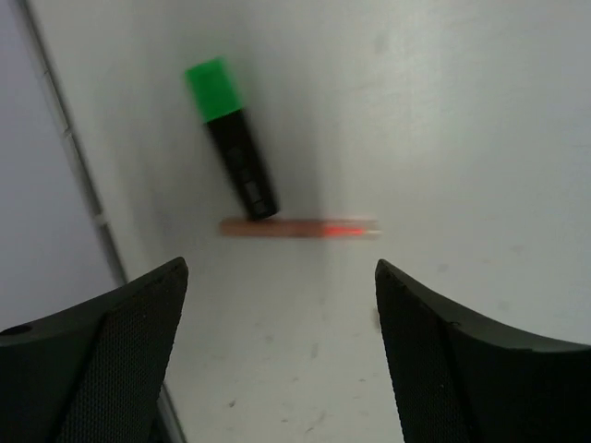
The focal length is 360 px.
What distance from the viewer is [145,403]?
0.362ft

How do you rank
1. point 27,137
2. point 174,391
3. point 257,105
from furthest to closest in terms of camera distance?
point 174,391 > point 27,137 > point 257,105

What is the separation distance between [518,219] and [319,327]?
164mm

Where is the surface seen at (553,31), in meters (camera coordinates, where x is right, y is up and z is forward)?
(0.142, 0.108, 0.197)

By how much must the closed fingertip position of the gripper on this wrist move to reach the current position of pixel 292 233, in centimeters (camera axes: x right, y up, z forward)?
(0.4, 1.2, 10.3)

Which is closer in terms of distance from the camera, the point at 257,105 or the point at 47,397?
the point at 47,397

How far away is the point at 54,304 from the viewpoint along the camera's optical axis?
30.6cm

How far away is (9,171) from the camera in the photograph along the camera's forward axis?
259mm

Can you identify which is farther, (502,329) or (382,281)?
(382,281)

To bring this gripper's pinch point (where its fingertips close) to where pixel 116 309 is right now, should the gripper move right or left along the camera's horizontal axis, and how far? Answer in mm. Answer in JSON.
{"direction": "left", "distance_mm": 40}

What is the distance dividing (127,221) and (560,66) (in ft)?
0.975

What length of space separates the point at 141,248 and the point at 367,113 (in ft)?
0.630

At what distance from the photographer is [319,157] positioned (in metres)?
0.237

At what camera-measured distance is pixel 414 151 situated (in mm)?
230

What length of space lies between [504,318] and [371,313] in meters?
0.100

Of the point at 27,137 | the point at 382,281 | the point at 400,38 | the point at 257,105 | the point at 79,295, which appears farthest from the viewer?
the point at 79,295

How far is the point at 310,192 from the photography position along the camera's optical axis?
247mm

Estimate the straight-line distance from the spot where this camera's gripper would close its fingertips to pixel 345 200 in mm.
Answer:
111

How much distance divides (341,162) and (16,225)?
253mm

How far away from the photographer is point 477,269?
0.849ft

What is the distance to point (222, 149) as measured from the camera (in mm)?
228

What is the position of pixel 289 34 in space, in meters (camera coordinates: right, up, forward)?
(-0.004, 0.112, 0.209)

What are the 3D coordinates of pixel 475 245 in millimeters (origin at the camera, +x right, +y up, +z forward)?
(125, -13, 251)

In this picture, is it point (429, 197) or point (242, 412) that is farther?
point (242, 412)

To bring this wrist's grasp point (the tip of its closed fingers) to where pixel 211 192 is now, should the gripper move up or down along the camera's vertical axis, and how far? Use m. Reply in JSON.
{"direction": "up", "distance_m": 0.041}

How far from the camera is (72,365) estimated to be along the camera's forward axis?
73 millimetres

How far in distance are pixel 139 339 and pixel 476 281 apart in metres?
0.237
